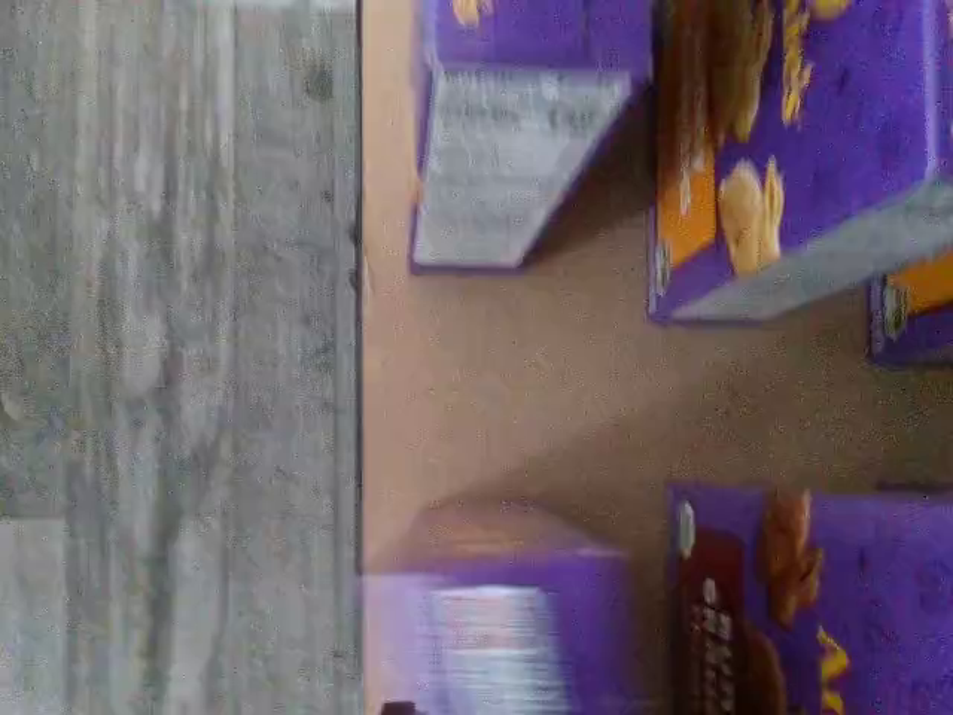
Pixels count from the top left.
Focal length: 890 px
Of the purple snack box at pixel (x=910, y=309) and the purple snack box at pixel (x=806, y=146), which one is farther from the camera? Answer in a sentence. Between the purple snack box at pixel (x=806, y=146) and the purple snack box at pixel (x=910, y=309), the more distant from the lens is the purple snack box at pixel (x=910, y=309).
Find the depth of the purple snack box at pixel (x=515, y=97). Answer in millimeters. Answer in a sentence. The purple snack box at pixel (x=515, y=97) appears at a camera distance of 193 millimetres.
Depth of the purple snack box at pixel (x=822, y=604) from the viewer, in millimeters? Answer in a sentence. The purple snack box at pixel (x=822, y=604) appears at a camera distance of 241 millimetres.
